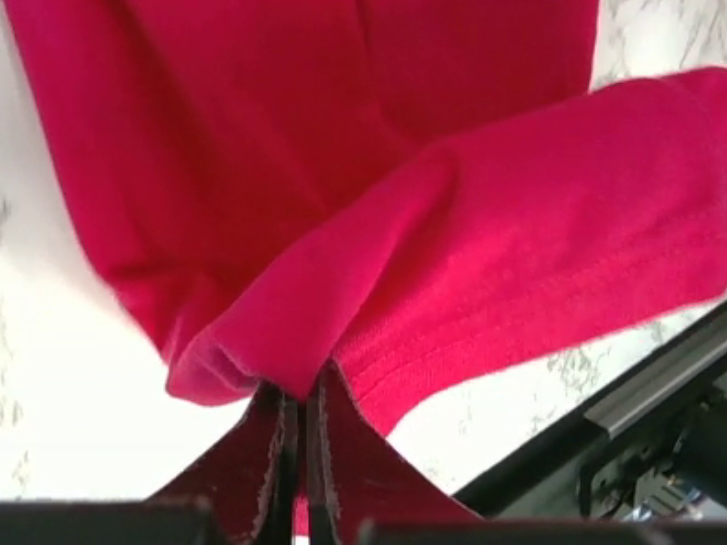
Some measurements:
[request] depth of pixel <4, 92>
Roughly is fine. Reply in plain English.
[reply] 18 centimeters from the camera.
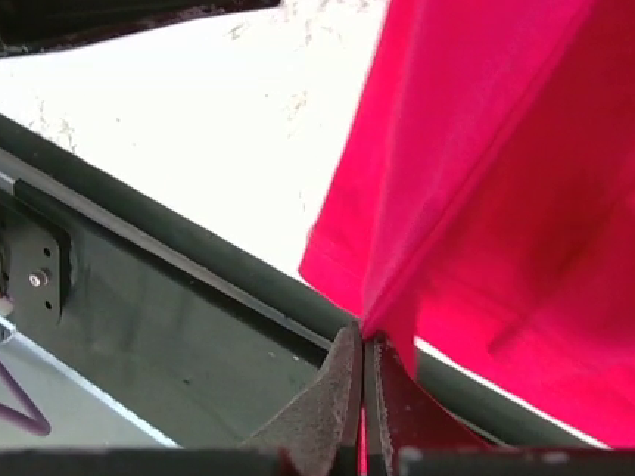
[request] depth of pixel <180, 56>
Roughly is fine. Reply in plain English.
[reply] 27 centimeters from the camera.
